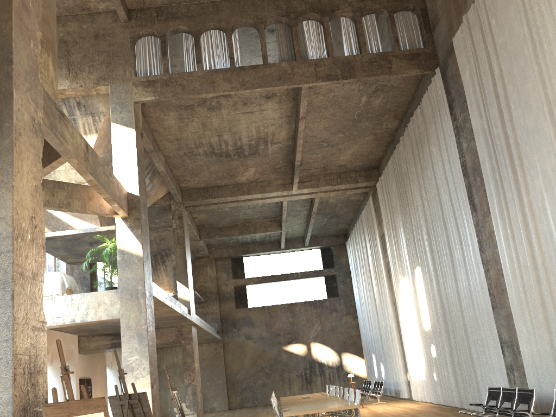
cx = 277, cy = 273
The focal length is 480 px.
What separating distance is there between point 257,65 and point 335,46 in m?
7.41

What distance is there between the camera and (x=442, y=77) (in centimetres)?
1234

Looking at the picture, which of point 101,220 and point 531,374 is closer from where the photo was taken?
point 531,374

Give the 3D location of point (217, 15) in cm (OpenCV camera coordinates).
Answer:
(-162, -689, 1277)

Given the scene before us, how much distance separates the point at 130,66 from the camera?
490 inches

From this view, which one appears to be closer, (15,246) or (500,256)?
(15,246)

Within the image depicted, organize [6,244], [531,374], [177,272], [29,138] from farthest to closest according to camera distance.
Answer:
[177,272], [531,374], [29,138], [6,244]

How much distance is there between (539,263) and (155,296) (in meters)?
8.65

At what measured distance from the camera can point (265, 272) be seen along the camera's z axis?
57919mm

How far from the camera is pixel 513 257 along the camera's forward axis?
963cm

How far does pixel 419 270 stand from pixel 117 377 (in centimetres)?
1443

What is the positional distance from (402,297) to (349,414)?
7.18 meters

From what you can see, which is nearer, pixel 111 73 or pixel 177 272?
pixel 111 73

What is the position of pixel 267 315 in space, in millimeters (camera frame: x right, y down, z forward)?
(-619, 2498, 27913)

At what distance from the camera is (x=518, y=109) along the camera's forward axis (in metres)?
8.75

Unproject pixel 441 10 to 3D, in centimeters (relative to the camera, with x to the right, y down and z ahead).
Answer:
(410, -657, 1194)

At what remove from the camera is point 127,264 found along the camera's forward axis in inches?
446

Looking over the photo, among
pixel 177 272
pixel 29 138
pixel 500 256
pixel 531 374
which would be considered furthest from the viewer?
pixel 177 272

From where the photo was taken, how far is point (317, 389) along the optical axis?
88.7 ft

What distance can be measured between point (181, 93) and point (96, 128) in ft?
8.71

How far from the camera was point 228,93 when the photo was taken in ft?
40.6

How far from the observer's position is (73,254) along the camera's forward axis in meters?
15.5

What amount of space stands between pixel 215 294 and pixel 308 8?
17.7 m
